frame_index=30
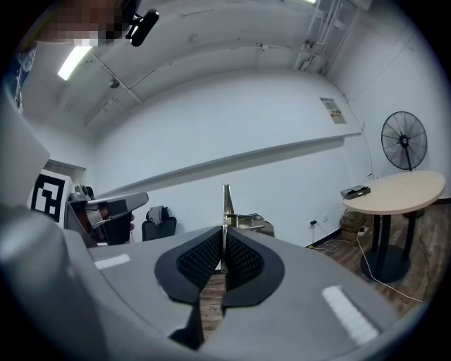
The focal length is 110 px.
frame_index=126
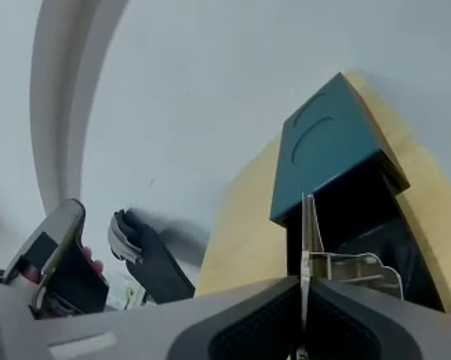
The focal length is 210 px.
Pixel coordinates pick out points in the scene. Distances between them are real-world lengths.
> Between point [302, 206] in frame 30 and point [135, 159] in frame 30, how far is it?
2.56 m
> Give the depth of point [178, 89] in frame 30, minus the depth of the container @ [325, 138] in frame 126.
1.26 m
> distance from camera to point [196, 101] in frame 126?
0.66 m
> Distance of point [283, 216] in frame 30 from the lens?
1.26 m
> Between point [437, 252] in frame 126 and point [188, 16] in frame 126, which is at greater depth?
Point [188, 16] in frame 126
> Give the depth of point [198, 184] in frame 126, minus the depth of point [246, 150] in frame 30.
-0.33 m
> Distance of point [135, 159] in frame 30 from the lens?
1.38 m
